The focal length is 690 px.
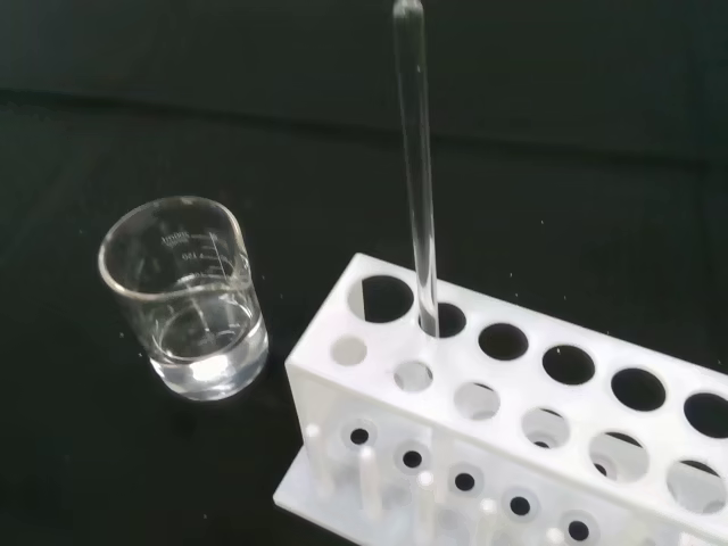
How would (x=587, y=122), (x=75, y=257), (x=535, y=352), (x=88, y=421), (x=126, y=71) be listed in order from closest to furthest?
(x=535, y=352)
(x=88, y=421)
(x=75, y=257)
(x=587, y=122)
(x=126, y=71)

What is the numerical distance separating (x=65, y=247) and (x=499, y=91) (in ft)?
1.137

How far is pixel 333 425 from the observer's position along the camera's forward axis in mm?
369

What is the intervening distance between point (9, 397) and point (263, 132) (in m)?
0.261

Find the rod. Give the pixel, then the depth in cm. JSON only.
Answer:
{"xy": [415, 171], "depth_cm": 22.4}

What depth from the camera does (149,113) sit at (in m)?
0.563

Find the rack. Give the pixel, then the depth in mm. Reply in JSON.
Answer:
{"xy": [511, 432], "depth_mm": 272}

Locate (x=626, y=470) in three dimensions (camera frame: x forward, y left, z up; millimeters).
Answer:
(349, -129, -98)

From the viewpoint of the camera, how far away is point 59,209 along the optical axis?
495 millimetres

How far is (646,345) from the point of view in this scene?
40.1cm

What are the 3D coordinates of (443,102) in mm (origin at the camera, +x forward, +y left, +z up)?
(555, -60, 137)

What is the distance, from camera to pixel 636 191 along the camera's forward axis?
1.575 ft

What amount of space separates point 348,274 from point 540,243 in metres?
0.175

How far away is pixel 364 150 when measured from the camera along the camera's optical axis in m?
0.522

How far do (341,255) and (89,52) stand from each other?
339mm

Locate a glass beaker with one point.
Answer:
[188,298]

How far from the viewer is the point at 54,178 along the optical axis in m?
0.517

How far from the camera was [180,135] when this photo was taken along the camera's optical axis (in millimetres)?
543

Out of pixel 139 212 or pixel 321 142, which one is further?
pixel 321 142

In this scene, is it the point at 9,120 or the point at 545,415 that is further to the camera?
the point at 9,120
